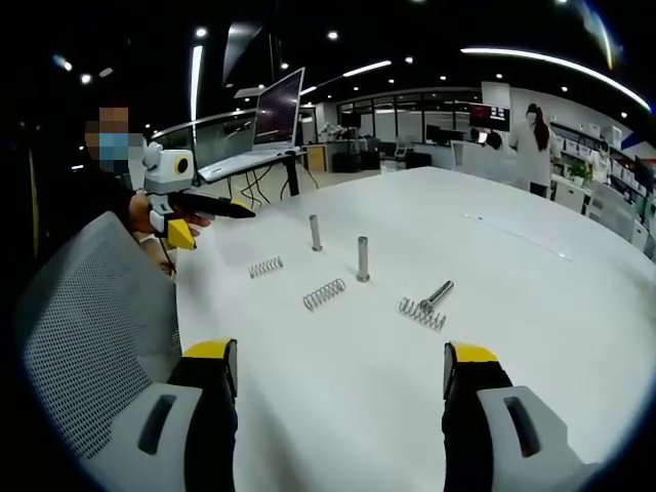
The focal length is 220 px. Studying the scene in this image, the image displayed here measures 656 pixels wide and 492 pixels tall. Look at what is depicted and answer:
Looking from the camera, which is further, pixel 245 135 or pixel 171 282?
pixel 245 135

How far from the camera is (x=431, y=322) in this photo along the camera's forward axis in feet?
0.669

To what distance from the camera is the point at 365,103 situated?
5158mm

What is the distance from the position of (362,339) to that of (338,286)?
8.7 cm

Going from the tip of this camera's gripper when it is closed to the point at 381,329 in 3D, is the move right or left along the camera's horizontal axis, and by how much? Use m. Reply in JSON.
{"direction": "right", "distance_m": 0.041}

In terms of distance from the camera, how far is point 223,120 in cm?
452.4

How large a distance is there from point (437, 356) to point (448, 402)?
0.273 feet

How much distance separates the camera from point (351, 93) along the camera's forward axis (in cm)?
507.4

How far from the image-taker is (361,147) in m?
5.083

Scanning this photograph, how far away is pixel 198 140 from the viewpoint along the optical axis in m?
4.425

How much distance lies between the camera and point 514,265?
0.266 meters

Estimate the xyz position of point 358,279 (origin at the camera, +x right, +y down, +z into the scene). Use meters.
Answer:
(0.028, 0.038, 0.282)

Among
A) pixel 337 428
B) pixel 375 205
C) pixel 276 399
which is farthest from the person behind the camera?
pixel 375 205

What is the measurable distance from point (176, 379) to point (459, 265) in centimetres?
34.3

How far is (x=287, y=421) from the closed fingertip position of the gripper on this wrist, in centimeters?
8.4

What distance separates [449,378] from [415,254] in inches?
9.30

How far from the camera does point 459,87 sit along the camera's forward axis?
372.0 cm

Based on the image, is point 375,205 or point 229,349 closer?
point 229,349

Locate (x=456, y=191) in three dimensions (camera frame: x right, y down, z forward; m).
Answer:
(0.401, -0.198, 0.632)

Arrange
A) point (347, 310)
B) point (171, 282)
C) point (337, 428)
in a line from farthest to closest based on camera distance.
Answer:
point (171, 282), point (347, 310), point (337, 428)

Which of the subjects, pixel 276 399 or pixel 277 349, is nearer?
pixel 276 399

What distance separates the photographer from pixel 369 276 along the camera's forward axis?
0.923 feet

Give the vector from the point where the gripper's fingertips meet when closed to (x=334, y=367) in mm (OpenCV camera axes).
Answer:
(-6, 43, 48)

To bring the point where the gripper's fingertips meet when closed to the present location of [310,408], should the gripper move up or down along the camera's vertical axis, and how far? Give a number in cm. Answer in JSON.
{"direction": "down", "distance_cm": 6.4}

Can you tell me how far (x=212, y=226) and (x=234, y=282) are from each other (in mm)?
308

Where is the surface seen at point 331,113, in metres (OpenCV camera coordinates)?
(-0.164, -4.019, 5.466)

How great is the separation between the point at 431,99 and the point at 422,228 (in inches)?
238.23
